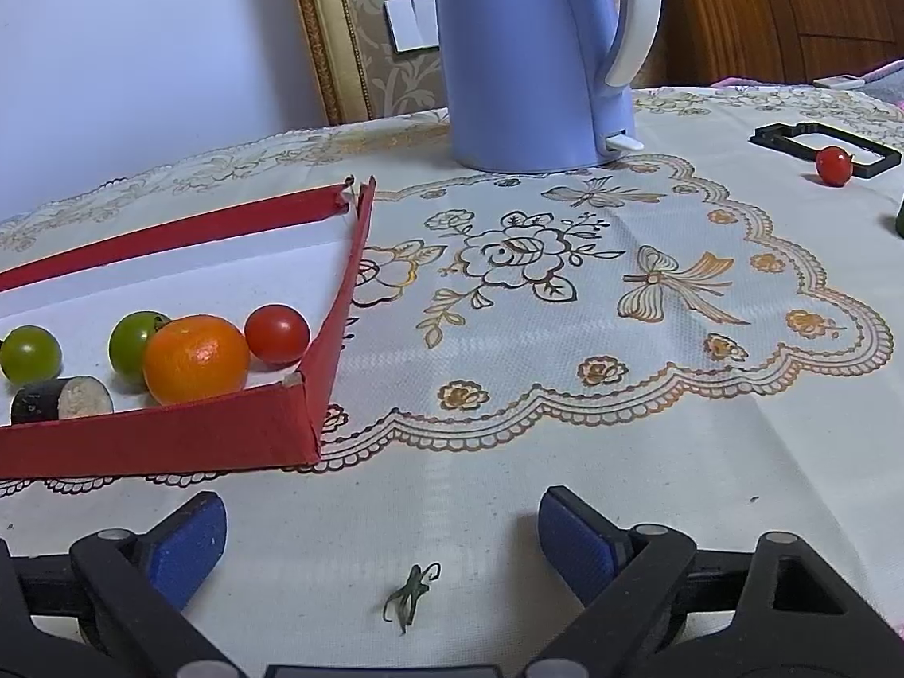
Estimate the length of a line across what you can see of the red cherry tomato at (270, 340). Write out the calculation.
Physical span ≈ 2.5 cm
Edges: (255, 356), (299, 312)
Span in the image = √((299 - 255)² + (356 - 312)²) = 62 px
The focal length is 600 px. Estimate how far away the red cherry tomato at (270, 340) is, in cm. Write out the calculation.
Distance from the camera = focal length × physical span / span in the image = 600 × 2.5 / 62 = 24.2 cm
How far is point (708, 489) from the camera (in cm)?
15.2
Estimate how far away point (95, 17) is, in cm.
80.8
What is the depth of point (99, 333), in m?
0.318
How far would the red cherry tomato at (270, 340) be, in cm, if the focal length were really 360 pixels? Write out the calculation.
Distance from the camera = focal length × physical span / span in the image = 360 × 2.5 / 62 = 14.5 cm
